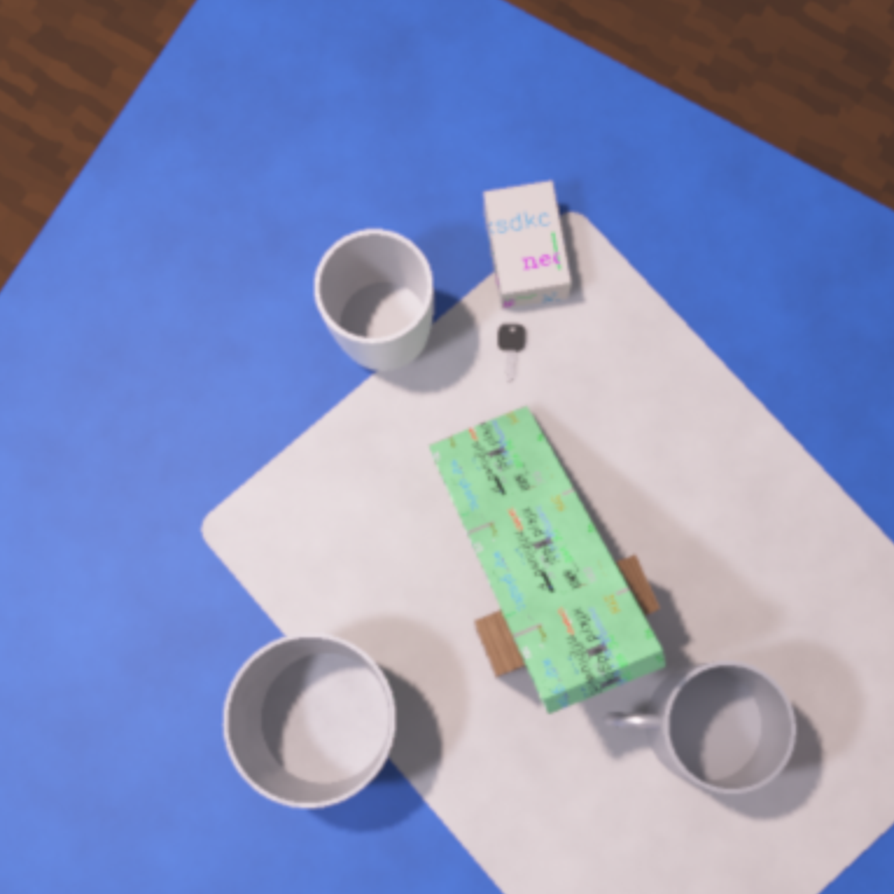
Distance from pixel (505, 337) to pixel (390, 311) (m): 0.093
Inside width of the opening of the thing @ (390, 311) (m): 0.079
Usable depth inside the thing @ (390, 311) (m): 0.091
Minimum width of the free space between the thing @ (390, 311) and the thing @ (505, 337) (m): 0.054
